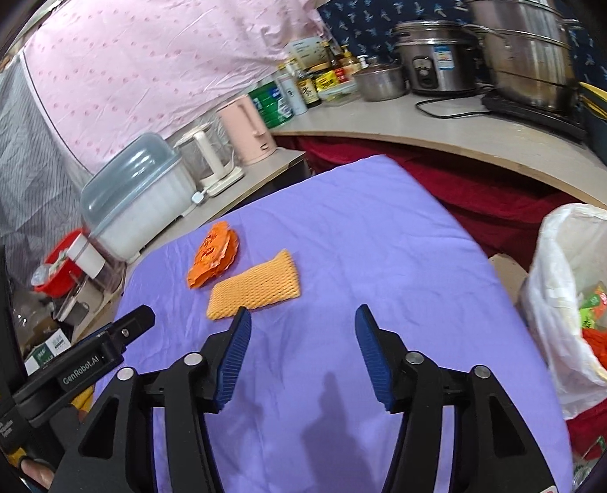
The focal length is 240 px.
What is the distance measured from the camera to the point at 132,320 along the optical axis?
133 millimetres

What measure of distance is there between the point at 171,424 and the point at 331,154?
0.729 m

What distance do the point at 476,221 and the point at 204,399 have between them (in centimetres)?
57.9

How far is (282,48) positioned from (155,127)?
0.701m

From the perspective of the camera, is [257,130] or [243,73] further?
[243,73]

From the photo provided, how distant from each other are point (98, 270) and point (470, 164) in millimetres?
1023

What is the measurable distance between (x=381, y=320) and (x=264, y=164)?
67.2cm

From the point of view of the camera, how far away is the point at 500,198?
1.160 feet

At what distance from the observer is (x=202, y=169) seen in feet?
2.537

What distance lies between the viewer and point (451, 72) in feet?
1.492

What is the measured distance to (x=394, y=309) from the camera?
0.752 feet

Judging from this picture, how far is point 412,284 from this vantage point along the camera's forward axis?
0.788ft

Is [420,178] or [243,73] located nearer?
[420,178]

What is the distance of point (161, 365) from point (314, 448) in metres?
0.246

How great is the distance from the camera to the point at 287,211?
0.430 m

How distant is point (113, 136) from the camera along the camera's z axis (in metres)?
0.614

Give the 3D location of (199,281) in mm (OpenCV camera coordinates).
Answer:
(-161, 54, 349)

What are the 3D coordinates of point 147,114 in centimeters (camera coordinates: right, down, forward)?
(-57.7, -49.6, 65.5)

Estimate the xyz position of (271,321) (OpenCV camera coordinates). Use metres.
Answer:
(-0.038, 0.088, 0.273)

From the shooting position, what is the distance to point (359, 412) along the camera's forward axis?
0.168m

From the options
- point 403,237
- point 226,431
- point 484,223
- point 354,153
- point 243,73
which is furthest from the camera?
point 243,73

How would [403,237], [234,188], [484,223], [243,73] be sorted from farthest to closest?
[243,73] → [234,188] → [484,223] → [403,237]
